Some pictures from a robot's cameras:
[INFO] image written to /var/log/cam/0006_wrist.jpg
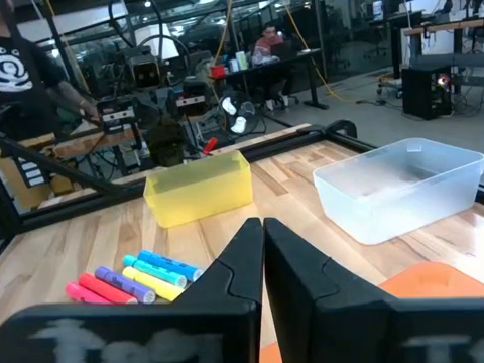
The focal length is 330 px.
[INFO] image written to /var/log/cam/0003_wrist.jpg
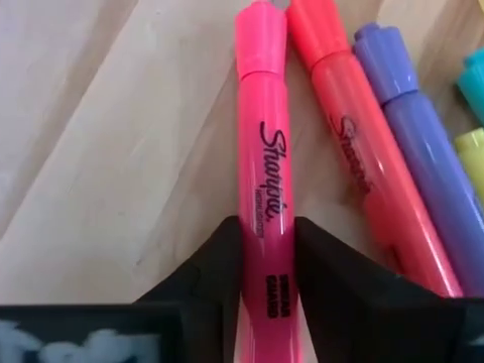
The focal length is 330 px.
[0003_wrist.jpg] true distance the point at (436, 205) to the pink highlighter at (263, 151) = 0.06 m
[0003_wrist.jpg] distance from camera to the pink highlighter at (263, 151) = 0.10 m
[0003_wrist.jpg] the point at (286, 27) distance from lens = 0.11 m
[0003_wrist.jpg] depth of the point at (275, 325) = 0.09 m
